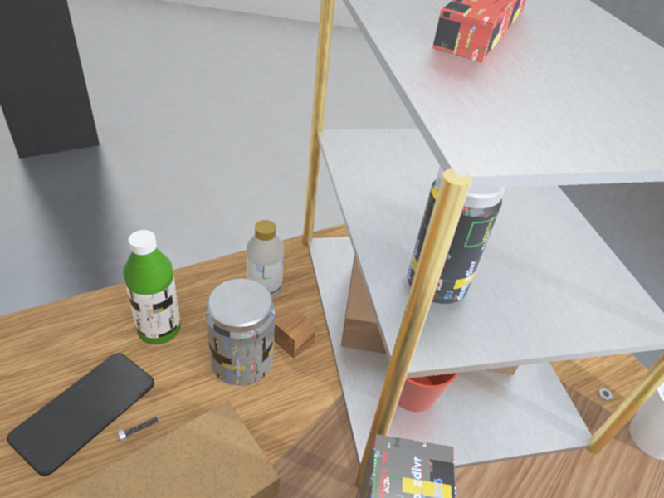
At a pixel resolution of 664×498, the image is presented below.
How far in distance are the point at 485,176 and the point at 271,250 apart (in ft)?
1.505

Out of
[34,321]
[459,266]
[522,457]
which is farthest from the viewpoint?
[34,321]

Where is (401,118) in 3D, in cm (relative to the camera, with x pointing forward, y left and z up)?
(276.1, -36.0, 67.9)

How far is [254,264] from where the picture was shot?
2.499ft

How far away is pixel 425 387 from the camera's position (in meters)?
0.622

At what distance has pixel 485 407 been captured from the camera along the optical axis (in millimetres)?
698

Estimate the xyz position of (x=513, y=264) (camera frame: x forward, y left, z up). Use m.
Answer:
(0.593, -0.202, -0.017)

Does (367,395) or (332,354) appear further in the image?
(332,354)

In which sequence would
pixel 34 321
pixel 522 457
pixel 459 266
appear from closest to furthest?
pixel 459 266 → pixel 522 457 → pixel 34 321

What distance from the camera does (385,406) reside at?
0.492 metres

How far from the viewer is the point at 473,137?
1.204ft

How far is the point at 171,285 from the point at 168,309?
3.7cm

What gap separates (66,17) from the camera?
1.943 metres

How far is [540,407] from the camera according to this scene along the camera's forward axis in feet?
2.319

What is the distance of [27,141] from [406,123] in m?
1.726

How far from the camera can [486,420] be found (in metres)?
0.684

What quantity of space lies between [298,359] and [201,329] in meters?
0.147

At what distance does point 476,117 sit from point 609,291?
30.5 cm

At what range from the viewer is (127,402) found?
65.6cm

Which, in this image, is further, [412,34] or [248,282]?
[248,282]

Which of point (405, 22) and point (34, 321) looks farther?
point (34, 321)

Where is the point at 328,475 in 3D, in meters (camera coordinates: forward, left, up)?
(0.621, 0.004, -0.264)

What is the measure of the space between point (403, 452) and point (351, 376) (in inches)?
10.68
